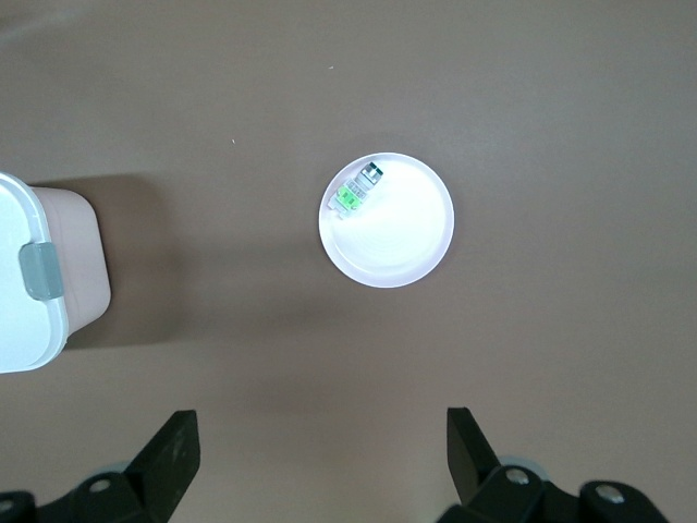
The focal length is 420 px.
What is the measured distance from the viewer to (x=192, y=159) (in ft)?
1.969

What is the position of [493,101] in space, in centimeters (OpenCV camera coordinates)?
(19.1, -21.5, 56.0)

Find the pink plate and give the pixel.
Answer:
(404,244)

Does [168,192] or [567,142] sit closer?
[567,142]

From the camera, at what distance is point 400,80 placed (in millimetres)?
564

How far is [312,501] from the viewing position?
68.0 centimetres

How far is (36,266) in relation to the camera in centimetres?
47.3

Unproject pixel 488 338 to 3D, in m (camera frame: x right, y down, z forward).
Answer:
(0.201, 0.110, 0.615)

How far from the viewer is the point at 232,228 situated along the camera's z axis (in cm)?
61.3

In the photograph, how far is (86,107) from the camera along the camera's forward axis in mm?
597

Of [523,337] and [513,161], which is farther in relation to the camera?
[523,337]

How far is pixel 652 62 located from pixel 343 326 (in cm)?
54.1

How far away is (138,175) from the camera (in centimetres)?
60.9

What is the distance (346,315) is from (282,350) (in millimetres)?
113

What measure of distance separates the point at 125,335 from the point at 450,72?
2.013 feet

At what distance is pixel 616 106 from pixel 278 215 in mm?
479

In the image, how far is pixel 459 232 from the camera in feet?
1.942
